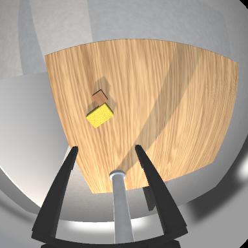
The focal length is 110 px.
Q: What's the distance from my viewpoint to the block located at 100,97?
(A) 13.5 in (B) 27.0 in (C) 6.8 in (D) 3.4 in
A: A
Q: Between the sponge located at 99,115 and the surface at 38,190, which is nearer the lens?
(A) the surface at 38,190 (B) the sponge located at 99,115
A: B
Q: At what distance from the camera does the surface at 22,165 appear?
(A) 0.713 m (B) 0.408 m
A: B
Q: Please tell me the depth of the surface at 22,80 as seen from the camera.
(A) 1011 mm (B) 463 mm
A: B
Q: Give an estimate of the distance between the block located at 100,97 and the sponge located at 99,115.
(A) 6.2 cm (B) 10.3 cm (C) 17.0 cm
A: A
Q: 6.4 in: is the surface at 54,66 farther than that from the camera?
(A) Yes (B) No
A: A
